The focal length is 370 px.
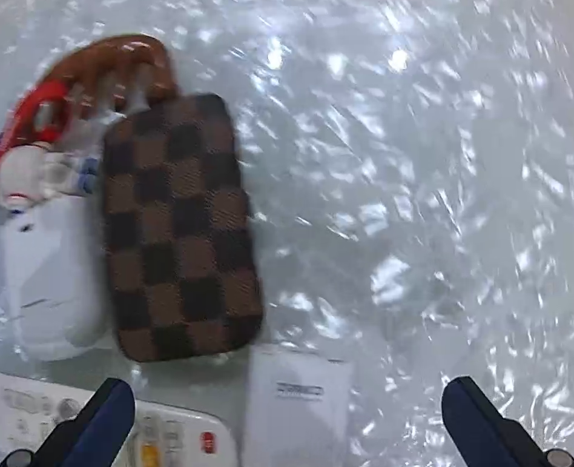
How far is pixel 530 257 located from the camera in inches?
5.58

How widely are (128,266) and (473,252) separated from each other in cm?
14.0

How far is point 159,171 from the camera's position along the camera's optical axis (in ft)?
0.456

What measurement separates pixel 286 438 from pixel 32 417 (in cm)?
11.3

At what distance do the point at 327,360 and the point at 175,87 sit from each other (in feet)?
0.466

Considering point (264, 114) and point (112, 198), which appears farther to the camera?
point (264, 114)

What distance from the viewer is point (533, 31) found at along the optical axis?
0.165 m

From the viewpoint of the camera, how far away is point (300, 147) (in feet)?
0.525

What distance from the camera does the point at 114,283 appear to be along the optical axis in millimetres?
130

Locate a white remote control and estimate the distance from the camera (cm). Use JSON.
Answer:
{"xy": [171, 448], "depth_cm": 11.7}

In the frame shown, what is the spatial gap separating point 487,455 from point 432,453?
0.253ft

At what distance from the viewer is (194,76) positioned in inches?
6.81

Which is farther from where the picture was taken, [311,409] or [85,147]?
[85,147]

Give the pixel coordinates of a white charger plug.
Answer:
[296,420]

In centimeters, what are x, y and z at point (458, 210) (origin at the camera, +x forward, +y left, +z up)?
(14.9, -7.4, 1.1)

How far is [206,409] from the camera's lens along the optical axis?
143 millimetres

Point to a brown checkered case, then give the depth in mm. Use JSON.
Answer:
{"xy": [178, 230], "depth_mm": 134}

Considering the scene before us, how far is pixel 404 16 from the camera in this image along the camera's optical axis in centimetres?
17.1

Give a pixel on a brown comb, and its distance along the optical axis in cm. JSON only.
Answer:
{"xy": [122, 66], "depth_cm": 16.7}

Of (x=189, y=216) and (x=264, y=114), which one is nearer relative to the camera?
(x=189, y=216)

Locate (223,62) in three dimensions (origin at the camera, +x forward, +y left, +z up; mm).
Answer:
(173, 32, 87)
